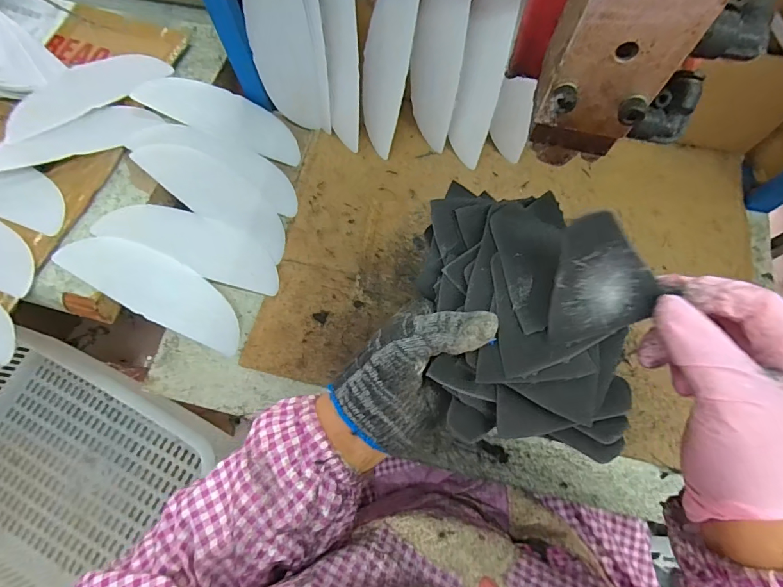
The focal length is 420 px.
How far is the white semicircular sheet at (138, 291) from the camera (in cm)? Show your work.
Opposite edges: (59, 249), (239, 347)
Real size ≈ 22.1 cm
Apparent size = √((239 − 59)² + (347 − 249)²) = 205 px
Depth = focal length × real size / apparent size = 420 × 22.1 / 205 = 45.3 cm
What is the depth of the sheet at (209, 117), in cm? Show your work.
Opposite edges: (135, 88), (300, 160)
Real size ≈ 22.3 cm
Apparent size = √((300 − 135)² + (160 − 88)²) = 180 px
Depth = focal length × real size / apparent size = 420 × 22.3 / 180 = 52.0 cm
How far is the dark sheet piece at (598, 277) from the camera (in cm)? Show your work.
Opposite edges: (601, 211), (601, 341)
Real size ≈ 6.8 cm
Apparent size = 341 − 211 = 130 px
Depth = focal length × real size / apparent size = 420 × 6.8 / 130 = 22.0 cm
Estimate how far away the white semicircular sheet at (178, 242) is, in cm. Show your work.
Opposite edges: (99, 218), (278, 288)
Real size ≈ 21.6 cm
Apparent size = √((278 − 99)² + (288 − 218)²) = 192 px
Depth = focal length × real size / apparent size = 420 × 21.6 / 192 = 47.2 cm
